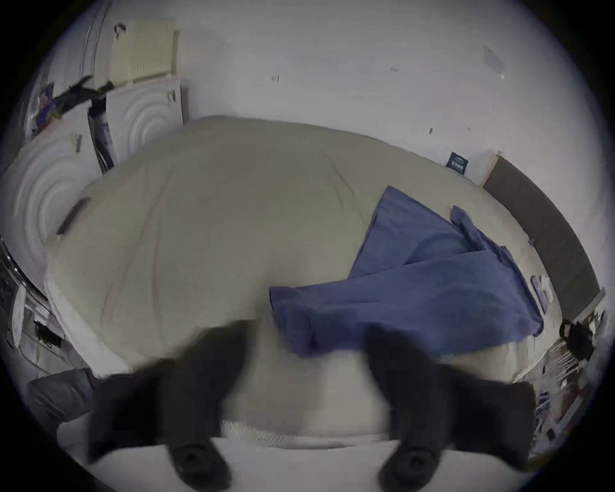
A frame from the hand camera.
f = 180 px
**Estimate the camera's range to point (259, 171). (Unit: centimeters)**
Roughly 38.2 cm.

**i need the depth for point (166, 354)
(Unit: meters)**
Depth: 0.132 m.

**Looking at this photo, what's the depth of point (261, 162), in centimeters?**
41.5 cm.

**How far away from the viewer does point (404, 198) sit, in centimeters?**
The depth is 38.4 cm.

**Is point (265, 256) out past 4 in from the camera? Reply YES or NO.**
YES

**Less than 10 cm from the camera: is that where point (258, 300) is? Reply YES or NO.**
NO

